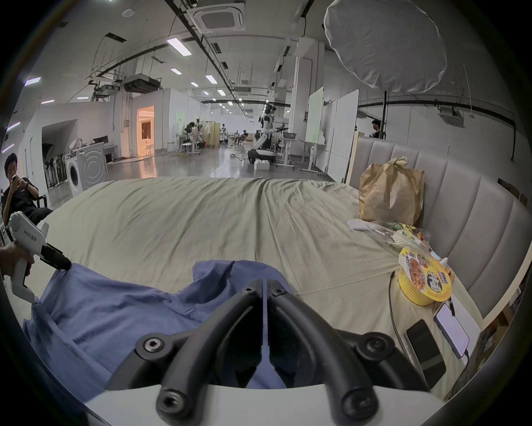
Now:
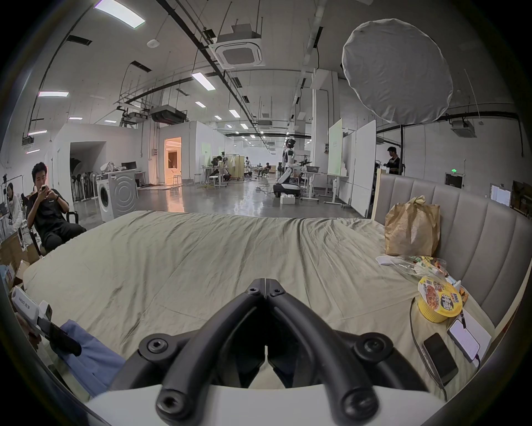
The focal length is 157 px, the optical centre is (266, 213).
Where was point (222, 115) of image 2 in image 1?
[199, 81]
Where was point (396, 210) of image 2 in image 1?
[373, 170]
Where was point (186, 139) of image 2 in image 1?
[159, 108]
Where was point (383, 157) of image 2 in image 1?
[365, 130]
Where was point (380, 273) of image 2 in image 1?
[352, 239]
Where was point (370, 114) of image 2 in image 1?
[355, 87]
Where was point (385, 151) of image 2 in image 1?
[368, 124]
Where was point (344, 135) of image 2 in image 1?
[325, 103]
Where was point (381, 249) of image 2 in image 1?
[355, 213]
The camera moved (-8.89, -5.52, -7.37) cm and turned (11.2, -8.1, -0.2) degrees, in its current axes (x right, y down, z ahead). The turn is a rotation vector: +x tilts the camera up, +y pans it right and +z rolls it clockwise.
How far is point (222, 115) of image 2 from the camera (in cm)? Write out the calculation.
Match in image 1: (199, 81)
Lens distortion: too large to triangulate
Depth ≈ 672.8 cm
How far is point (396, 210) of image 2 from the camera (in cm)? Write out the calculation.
Match in image 1: (373, 170)
Lens distortion: too large to triangulate
Depth ≈ 54.0 cm
